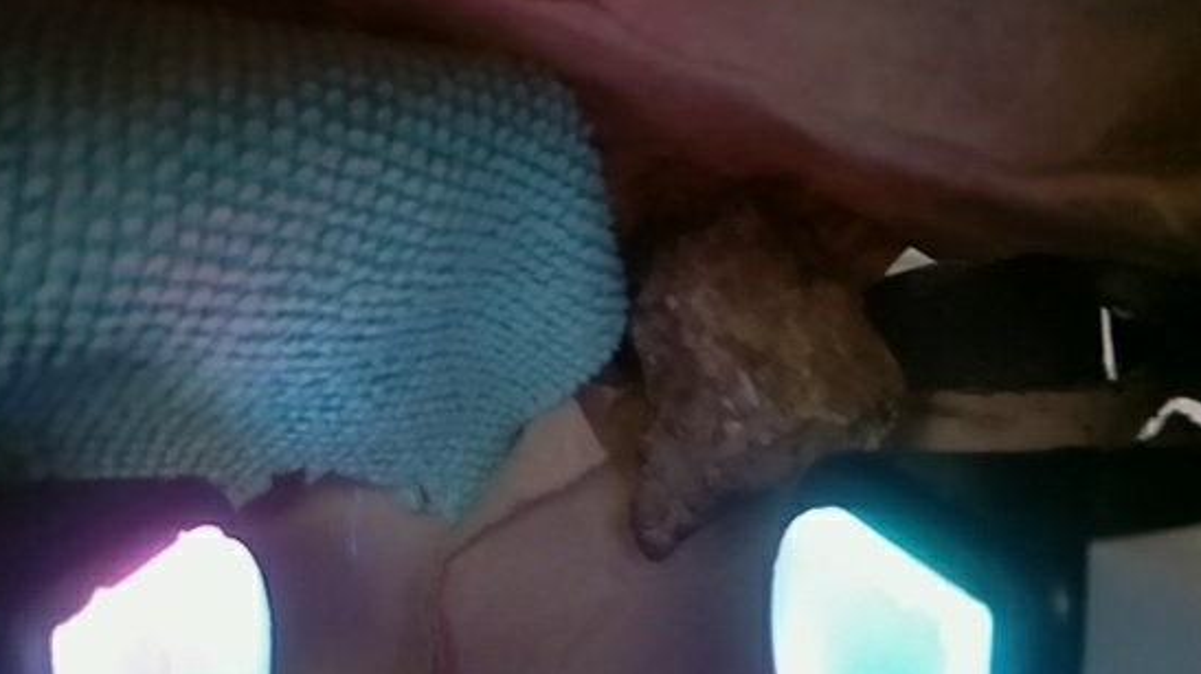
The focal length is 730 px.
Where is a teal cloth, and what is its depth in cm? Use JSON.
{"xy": [146, 240], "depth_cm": 5.2}
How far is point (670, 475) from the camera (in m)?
0.082
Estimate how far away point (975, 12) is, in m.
0.060
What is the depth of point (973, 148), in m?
0.068
